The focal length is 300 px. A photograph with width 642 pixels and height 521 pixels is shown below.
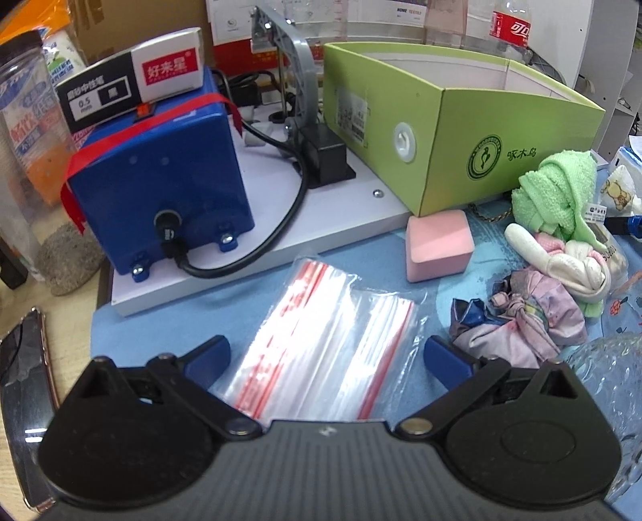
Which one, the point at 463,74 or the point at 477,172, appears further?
the point at 463,74

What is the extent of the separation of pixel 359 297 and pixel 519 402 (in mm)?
114

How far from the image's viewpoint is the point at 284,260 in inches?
7.23

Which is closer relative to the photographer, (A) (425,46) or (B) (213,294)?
(B) (213,294)

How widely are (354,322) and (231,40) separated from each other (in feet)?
1.174

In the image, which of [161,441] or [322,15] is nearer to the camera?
[161,441]

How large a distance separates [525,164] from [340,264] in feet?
0.575

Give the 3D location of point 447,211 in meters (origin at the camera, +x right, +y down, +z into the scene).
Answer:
(0.082, -0.039, 0.194)

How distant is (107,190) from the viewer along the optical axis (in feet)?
0.396

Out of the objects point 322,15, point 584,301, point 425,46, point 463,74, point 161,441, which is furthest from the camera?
point 463,74

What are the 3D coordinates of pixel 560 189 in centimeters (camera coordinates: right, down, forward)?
(15.2, -5.1, 14.9)

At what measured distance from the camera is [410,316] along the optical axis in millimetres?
162

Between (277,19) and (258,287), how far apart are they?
0.233 meters

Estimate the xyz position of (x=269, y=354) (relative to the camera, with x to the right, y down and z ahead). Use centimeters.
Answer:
(-3.1, 4.4, 14.6)

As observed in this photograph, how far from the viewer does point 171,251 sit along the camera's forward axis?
0.161 metres

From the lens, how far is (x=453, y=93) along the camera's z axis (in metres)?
0.126

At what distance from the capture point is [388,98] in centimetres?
16.8

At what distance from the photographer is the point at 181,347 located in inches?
5.90

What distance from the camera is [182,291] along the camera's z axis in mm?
166

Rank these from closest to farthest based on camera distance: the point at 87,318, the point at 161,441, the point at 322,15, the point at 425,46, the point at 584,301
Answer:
the point at 161,441 < the point at 584,301 < the point at 87,318 < the point at 322,15 < the point at 425,46

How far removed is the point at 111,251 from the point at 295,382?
13.4 centimetres

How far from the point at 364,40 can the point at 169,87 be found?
27.1cm

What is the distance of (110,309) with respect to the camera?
162 millimetres
